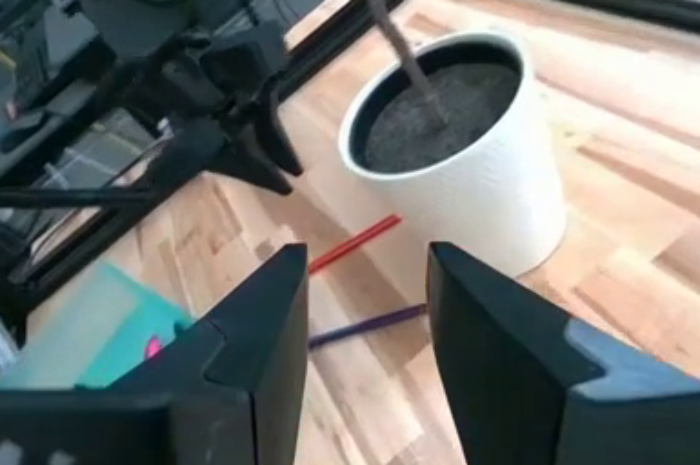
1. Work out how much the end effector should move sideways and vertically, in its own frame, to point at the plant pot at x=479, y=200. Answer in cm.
Go 8.6 cm to the right and 8.7 cm down.
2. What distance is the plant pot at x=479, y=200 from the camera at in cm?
Around 35.3 cm.
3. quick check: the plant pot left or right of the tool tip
Right, that's it.
